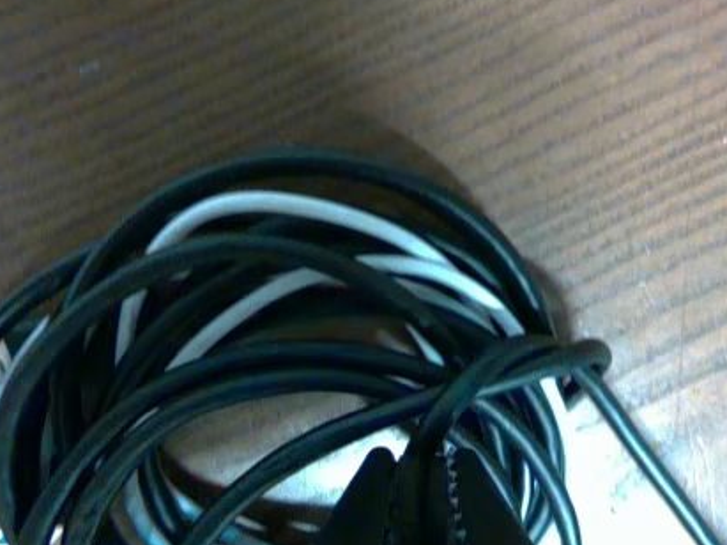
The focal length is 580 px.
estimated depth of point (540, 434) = 11cm
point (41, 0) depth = 11cm
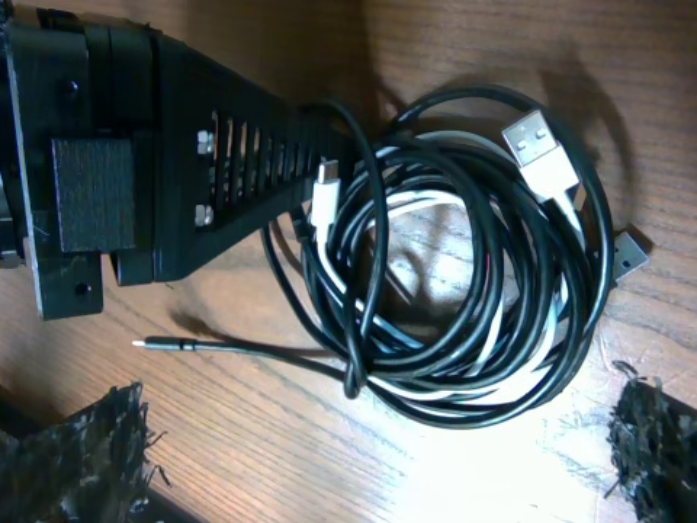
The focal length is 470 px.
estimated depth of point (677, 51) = 14cm
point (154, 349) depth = 28cm
